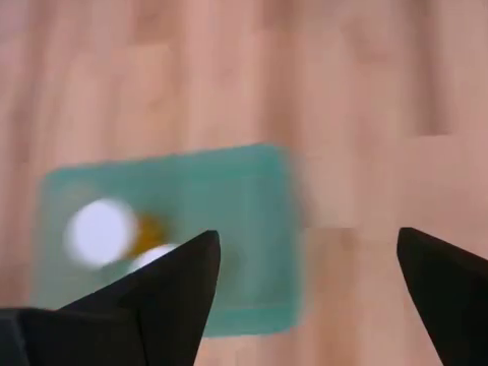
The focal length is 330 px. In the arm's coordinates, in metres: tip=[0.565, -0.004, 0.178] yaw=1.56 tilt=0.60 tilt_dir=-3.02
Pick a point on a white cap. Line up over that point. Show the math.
White cap: at (103, 225)
Spot straight below the gripper: (308, 259)
Error right in the image ≈ -0.143 m
Error up in the image ≈ 0.022 m
Image right, in the arm's axes = (cos(yaw), sin(yaw)) = (cos(1.56), sin(1.56)) = (0.011, 1.000)
Image up, in the arm's axes = (-sin(yaw), cos(yaw)) = (-1.000, 0.011)
Move = error right × image right + error up × image up = -0.143 × (0.011, 1.000) + 0.022 × (-1.000, 0.011) = (-0.024, -0.143) m
Goal = tip + move = (0.565, -0.004) + (-0.024, -0.143) = (0.541, -0.147) m
Distance to move = √((-0.024)² + (-0.143)²) = 0.145 m
Already lined up (within 0.02 m)? 0.145 ≥ 0.02, so no
